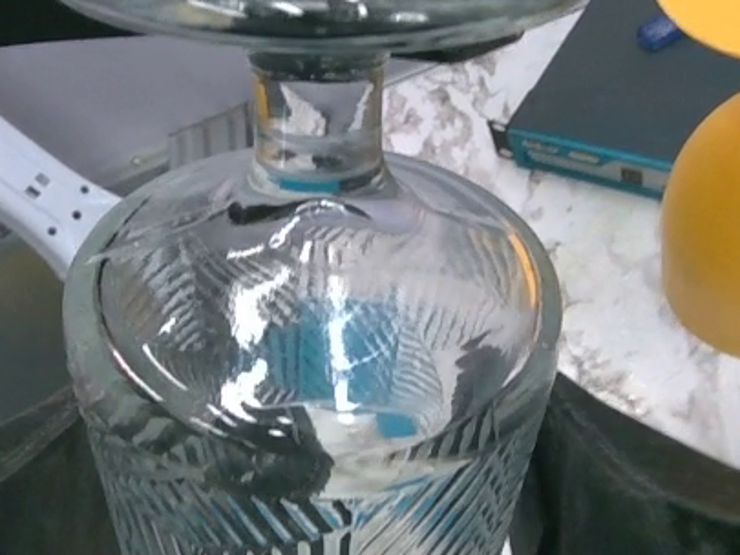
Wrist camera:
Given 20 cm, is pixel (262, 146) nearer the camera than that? yes
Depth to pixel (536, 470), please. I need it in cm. 12 cm
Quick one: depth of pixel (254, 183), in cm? 9 cm
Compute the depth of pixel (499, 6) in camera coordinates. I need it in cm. 7 cm
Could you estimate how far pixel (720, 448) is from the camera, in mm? 425 mm
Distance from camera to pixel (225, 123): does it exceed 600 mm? yes
